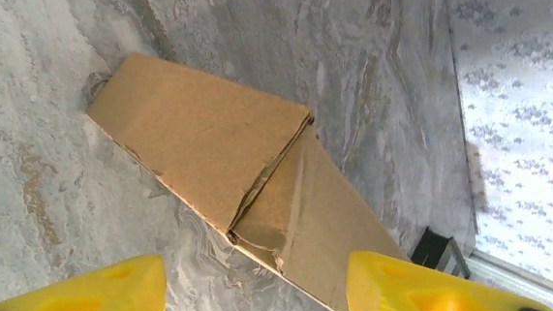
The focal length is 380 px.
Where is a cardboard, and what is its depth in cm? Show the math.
Position in the image: (234, 148)
Endpoints: (210, 223), (308, 109)
Apparent size = √((308 − 210)² + (223 − 109)²) = 150 px
Actual size ≈ 5.2 cm
Depth = focal length × actual size / apparent size = 380 × 5.2 / 150 = 13.2 cm
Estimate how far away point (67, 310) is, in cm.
7.1
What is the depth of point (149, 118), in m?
0.19
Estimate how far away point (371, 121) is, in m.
0.46
